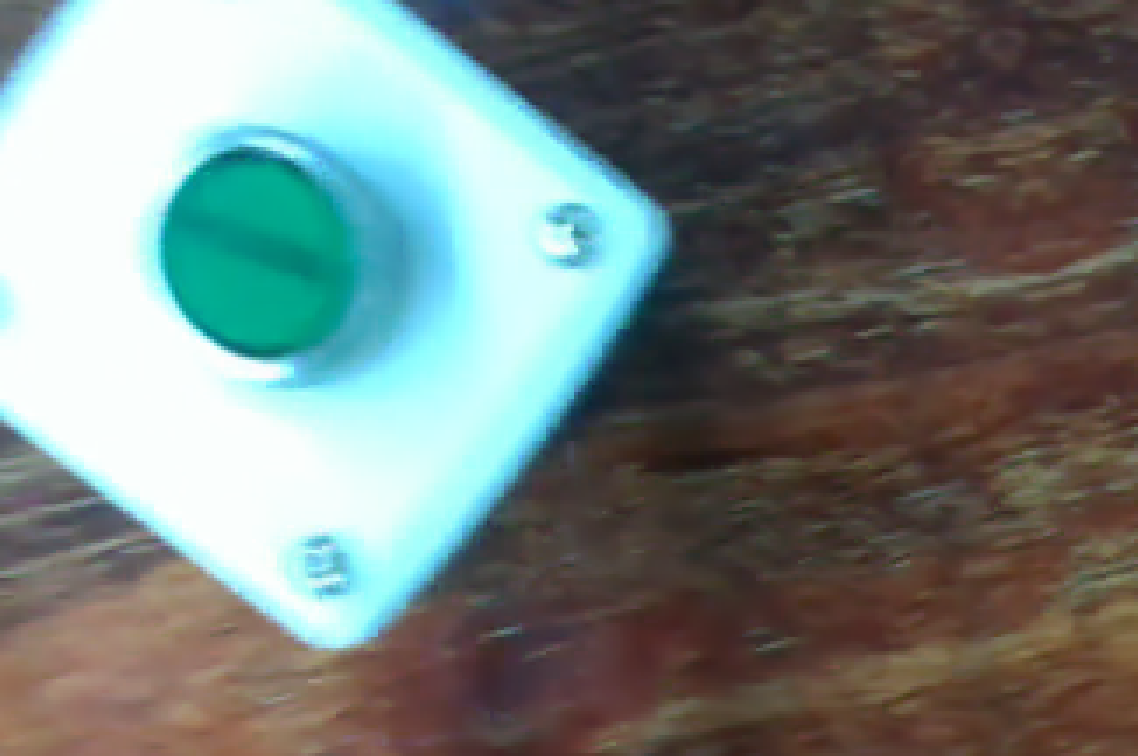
- camera depth of the green button: 18.1cm
- width (the green button): 2.4cm
